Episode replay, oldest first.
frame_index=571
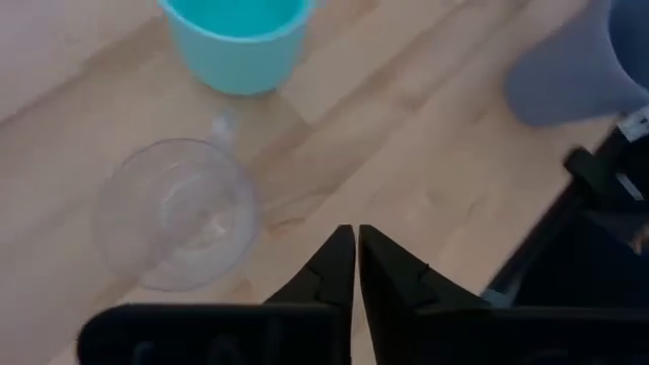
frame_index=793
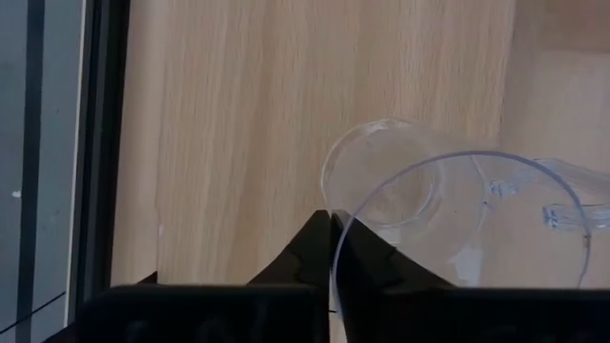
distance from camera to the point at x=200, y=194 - 18.4 cm.
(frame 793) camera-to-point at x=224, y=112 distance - 18.2 cm.
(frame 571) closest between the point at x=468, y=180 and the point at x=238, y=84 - The point at x=238, y=84.
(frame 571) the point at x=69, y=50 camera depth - 22.4 cm.
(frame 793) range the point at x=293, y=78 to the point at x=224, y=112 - 4.6 cm.
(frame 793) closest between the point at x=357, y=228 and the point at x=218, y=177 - The point at x=357, y=228.
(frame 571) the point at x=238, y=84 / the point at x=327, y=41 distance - 9.6 cm.
